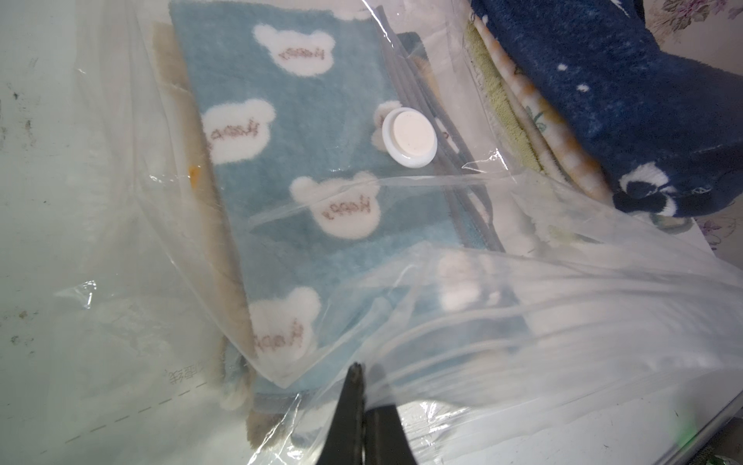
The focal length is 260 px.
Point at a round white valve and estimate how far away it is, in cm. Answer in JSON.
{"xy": [408, 134], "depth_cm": 18.1}
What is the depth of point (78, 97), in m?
0.217
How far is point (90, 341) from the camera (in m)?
0.180
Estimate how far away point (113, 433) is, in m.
0.171
